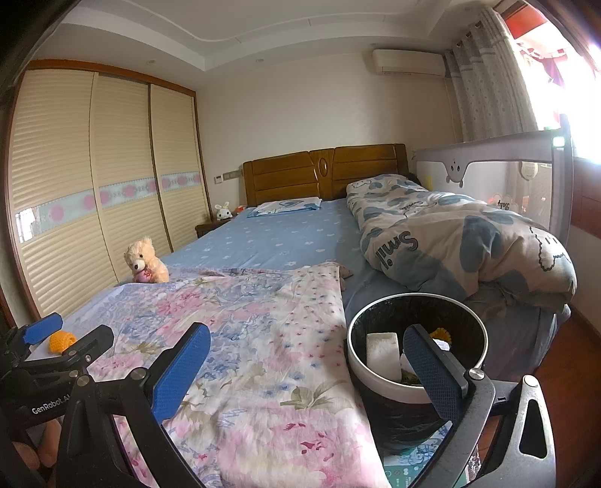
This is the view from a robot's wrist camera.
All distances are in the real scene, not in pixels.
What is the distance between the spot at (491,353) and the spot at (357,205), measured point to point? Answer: 120 cm.
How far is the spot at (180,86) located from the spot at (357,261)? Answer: 287 cm.
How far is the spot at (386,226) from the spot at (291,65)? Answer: 242 cm.
